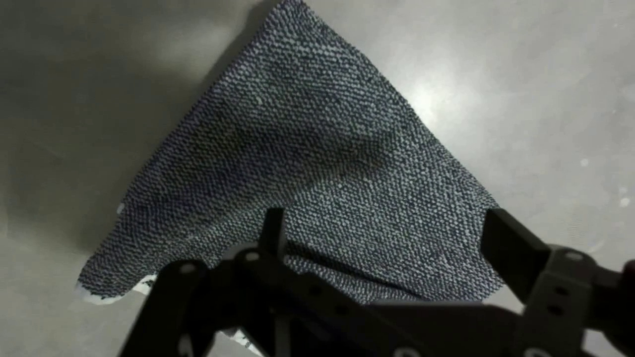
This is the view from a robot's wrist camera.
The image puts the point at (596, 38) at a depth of 25.3 cm.
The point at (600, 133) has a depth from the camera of 27.7 cm.
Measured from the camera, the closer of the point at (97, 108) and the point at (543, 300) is the point at (543, 300).
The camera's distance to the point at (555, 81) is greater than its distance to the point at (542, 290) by 16.8 cm.
